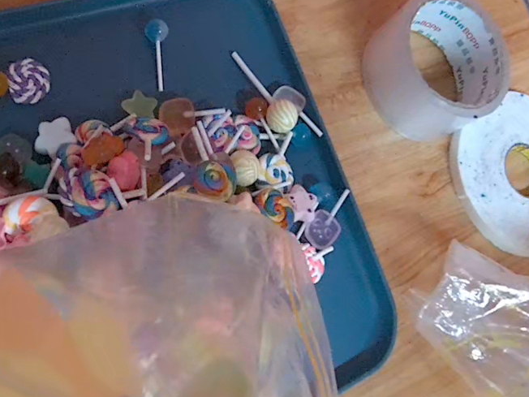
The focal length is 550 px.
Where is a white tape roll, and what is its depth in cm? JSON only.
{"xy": [440, 14], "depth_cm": 40.1}
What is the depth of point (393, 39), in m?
0.380
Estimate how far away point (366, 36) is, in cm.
41.6
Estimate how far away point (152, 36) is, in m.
0.354
